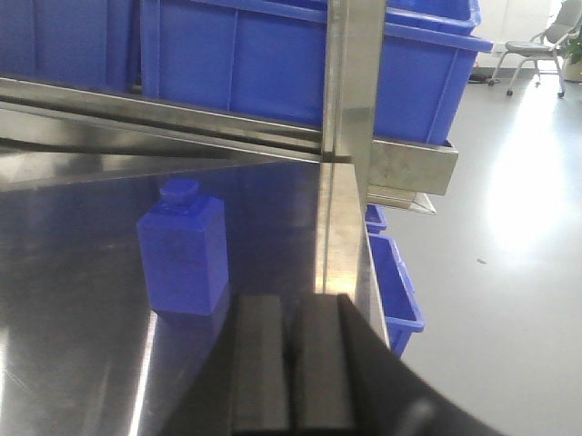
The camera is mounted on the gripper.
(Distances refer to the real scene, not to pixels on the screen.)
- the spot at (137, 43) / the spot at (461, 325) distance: 120.9 centimeters
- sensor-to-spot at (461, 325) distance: 139.1 centimeters
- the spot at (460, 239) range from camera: 185.0 centimeters
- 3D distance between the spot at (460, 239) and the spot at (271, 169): 149.1 centimeters
